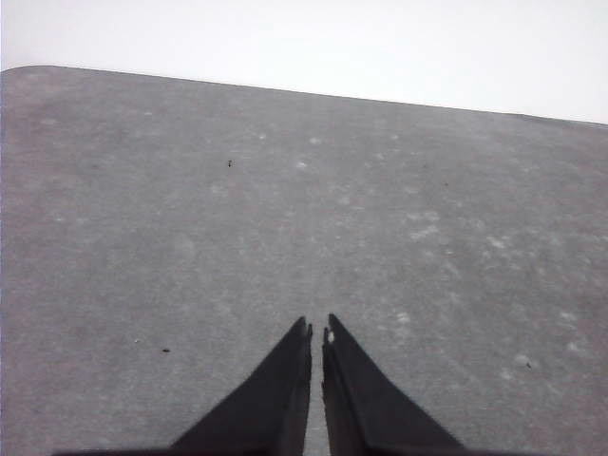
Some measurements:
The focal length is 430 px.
Input: Distance of the point at (66, 62) from the lens?
Output: 26.0 inches, roughly.
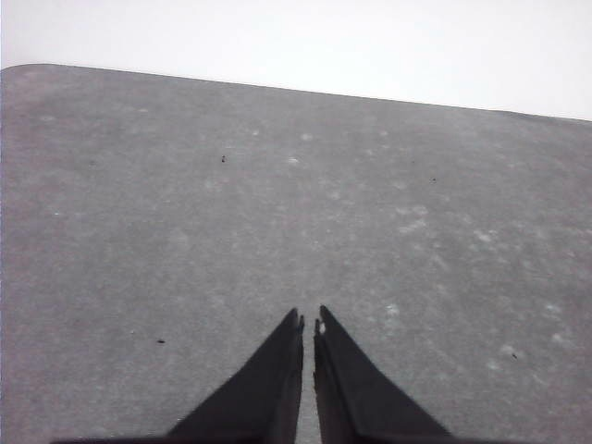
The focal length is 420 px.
Input: Distance of the point at (532, 154) from the lens?
Output: 23.0 inches, roughly.
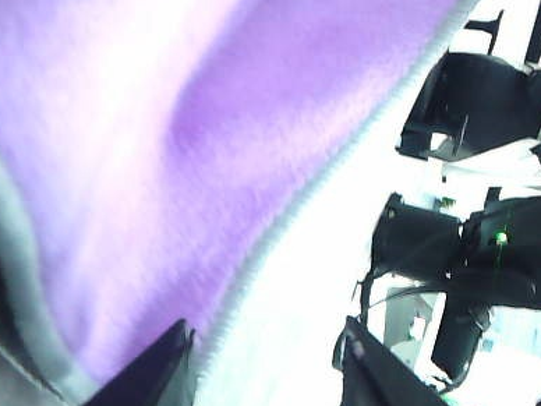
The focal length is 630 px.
Input: Distance of the point at (88, 194) from the lens?
Output: 4.5 inches, roughly.
